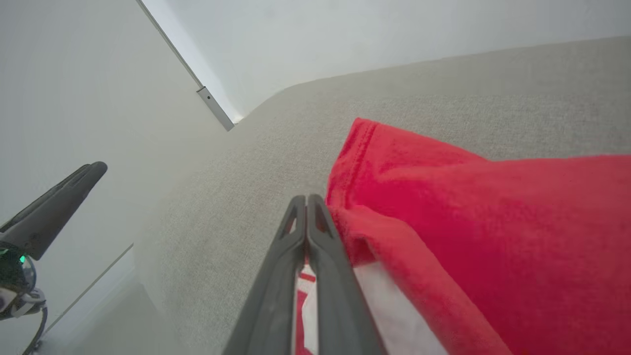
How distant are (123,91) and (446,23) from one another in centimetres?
101.4

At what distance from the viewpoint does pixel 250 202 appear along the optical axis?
0.275m

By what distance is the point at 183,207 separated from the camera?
35.8 centimetres

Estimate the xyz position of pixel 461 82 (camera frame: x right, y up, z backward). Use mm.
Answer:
(160, 125, -263)

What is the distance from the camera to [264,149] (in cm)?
35.2

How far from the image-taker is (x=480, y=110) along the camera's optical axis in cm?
21.3

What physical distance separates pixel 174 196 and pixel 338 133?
0.298 m

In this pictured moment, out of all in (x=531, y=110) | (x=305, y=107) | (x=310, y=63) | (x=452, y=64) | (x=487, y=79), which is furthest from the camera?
(x=310, y=63)

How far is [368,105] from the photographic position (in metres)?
0.313

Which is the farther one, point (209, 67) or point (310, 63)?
point (209, 67)

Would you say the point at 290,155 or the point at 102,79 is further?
the point at 102,79

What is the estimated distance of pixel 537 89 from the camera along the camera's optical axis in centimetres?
20.5

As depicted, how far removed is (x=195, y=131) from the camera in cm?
113.8

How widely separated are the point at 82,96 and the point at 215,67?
45.7cm

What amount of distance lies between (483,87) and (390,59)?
1.243ft

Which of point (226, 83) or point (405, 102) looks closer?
point (405, 102)

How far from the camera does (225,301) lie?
0.661ft

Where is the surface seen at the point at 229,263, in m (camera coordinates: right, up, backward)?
(-0.081, -0.063, -0.226)

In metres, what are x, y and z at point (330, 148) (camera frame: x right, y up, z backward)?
(0.016, 0.054, -0.273)

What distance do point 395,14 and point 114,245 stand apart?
1.078 metres

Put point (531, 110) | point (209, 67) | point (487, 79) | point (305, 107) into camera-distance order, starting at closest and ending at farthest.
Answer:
point (531, 110), point (487, 79), point (305, 107), point (209, 67)

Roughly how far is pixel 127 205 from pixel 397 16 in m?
0.979

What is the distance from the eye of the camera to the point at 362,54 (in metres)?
0.587
